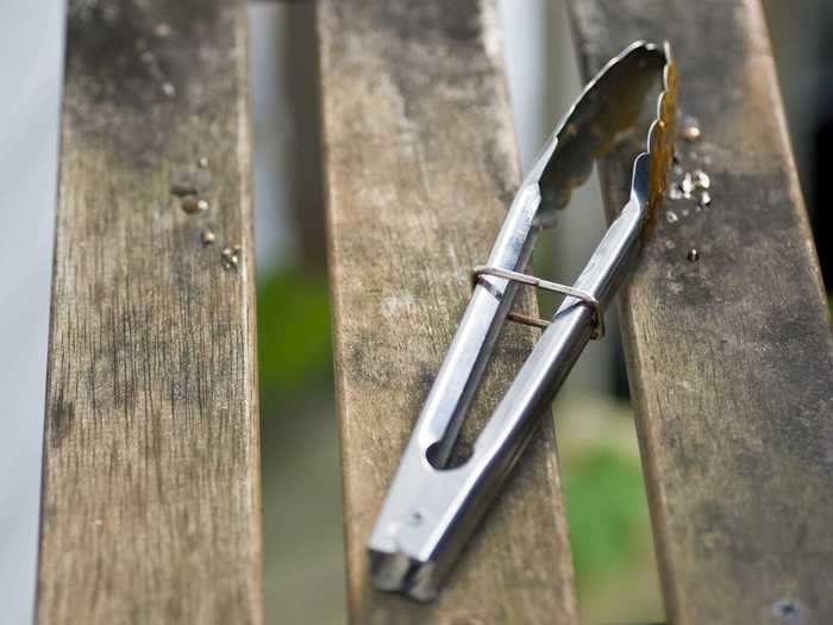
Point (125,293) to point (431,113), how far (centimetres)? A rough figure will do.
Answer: 15 cm
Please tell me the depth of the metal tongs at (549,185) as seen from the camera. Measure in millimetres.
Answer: 702 mm
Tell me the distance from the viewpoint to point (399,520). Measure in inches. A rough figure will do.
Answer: 24 in
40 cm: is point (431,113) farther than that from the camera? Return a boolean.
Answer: true
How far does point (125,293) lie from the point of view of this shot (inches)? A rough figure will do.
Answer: 28 in
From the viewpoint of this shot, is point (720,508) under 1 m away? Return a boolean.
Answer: true
